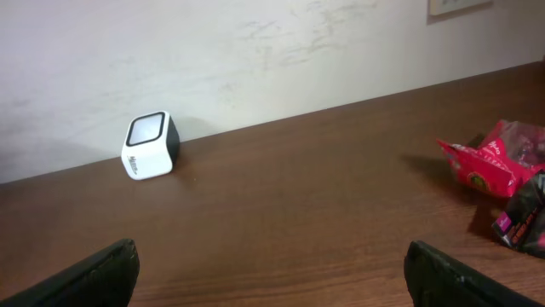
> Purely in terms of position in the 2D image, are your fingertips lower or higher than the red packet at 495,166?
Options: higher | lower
lower
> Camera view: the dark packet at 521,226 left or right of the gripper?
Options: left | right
right
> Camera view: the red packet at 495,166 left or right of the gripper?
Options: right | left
right
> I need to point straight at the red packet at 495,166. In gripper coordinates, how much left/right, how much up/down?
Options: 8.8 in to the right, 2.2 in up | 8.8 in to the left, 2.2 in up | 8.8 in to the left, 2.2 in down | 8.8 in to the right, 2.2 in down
8.8 in to the right, 2.2 in down
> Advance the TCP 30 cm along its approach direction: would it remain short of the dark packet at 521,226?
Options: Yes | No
No
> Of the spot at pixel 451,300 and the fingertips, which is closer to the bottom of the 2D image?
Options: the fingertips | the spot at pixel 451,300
the spot at pixel 451,300
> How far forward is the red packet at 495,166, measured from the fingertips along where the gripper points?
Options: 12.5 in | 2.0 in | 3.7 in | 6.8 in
6.8 in
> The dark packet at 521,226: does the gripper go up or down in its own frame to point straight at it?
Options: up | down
down
